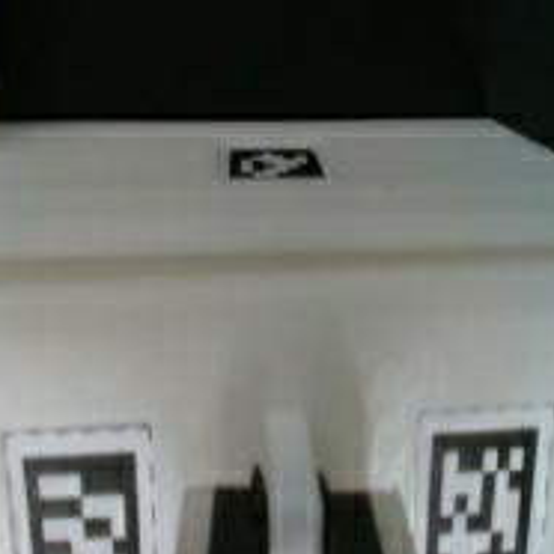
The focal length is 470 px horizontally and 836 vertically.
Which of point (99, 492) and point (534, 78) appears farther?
point (534, 78)

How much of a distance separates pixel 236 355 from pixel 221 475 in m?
0.01

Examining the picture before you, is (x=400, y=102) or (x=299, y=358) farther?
(x=400, y=102)

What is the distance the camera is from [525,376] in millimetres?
85

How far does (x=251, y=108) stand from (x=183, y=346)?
0.197ft

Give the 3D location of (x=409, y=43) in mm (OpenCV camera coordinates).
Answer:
(36, -36, 130)

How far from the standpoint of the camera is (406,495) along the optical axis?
88 mm

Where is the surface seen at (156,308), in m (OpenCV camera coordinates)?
(-0.020, 0.003, 0.079)

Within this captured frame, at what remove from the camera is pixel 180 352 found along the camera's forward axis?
0.263 ft

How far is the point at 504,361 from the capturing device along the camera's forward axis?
0.08 metres

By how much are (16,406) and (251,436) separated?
0.133 feet

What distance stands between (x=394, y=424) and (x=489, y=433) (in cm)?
1.8

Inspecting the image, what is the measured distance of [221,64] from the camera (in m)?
0.13

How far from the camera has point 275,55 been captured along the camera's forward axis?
0.13 m

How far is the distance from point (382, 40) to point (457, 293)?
6.1cm

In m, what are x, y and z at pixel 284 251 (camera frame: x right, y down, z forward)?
(0.001, -0.002, 0.079)

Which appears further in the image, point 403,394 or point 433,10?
point 433,10

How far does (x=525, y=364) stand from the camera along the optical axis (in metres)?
0.09

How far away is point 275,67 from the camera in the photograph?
12.8 centimetres

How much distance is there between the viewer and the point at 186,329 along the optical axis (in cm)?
8.0

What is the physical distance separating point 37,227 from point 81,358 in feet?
0.05
